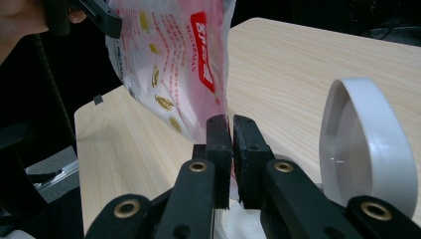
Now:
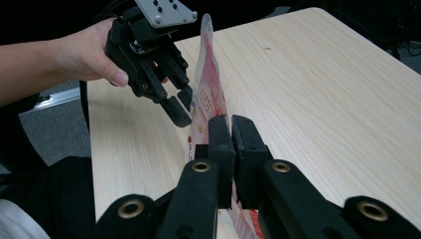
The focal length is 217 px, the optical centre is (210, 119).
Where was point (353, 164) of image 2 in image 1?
[295, 107]
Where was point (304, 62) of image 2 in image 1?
[246, 53]
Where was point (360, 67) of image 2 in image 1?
[293, 42]
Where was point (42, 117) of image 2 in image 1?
[56, 189]
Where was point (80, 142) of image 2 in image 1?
hidden
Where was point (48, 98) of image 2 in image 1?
[60, 171]
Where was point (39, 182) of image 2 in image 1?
[41, 212]
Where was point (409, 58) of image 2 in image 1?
hidden
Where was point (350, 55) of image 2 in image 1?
[284, 37]
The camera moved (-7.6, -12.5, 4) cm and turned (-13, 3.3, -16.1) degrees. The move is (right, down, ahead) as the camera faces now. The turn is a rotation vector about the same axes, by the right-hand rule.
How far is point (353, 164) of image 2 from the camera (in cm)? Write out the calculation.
Match in image 1: (295, 107)
Lens distortion: small
Without the rotation = (295, 107) rotated by (13, -3.3, 16.1) degrees = (290, 81)
Parallax in y = 81 - 164 = -83 px
Pixels from centre = 81 - 119 = -38 px
Depth = (focal length × move down - pixels from centre × move ahead) / parallax = (217 × (-12.5) - (-38) × 4) / (-83) = (-2712.5 - (-152)) / (-83) = -2560.5 / (-83) = 30.8 cm
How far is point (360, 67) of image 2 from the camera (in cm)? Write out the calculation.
Match in image 1: (293, 42)
Lens distortion: small
Without the rotation = (293, 42) rotated by (13, -3.3, 16.1) degrees = (313, 12)
Parallax in y = 12 - 67 = -55 px
Pixels from centre = 12 - 119 = -107 px
Depth = (focal length × move down - pixels from centre × move ahead) / parallax = (217 × (-12.5) - (-107) × 4) / (-55) = (-2712.5 - (-428)) / (-55) = -2284.5 / (-55) = 41.5 cm
